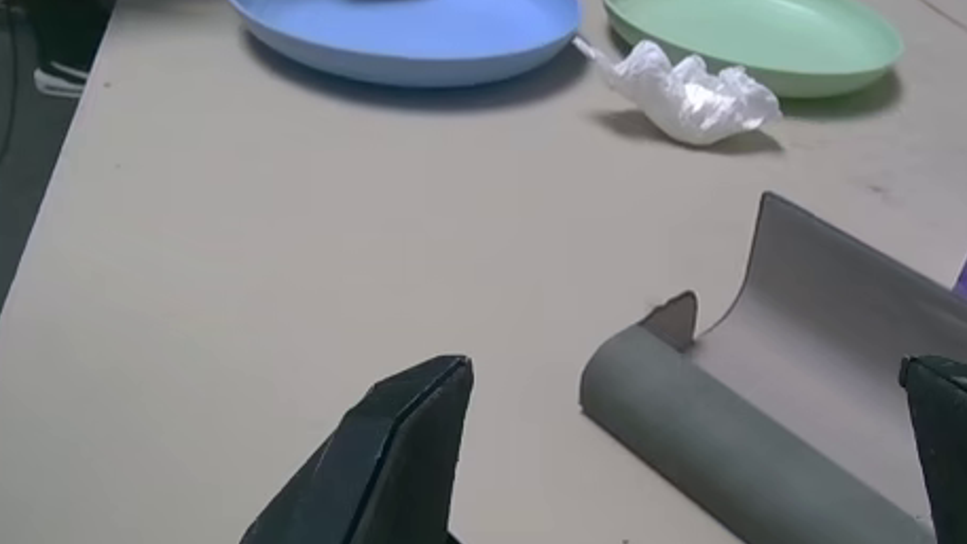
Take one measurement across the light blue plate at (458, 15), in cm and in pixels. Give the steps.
True span ≈ 18.6 cm
Edges: (236, 7), (579, 20)
Span in pixels = √((579 − 236)² + (20 − 7)²) = 343 px
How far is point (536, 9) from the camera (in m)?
0.519
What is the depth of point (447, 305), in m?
0.295
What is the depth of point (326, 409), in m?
0.249
